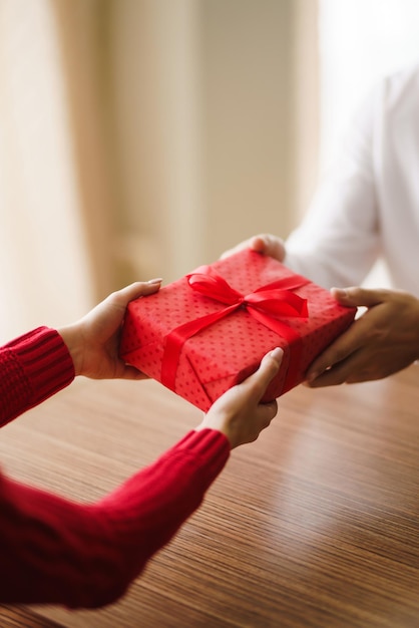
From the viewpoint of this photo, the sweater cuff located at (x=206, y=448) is 122.7 cm away.
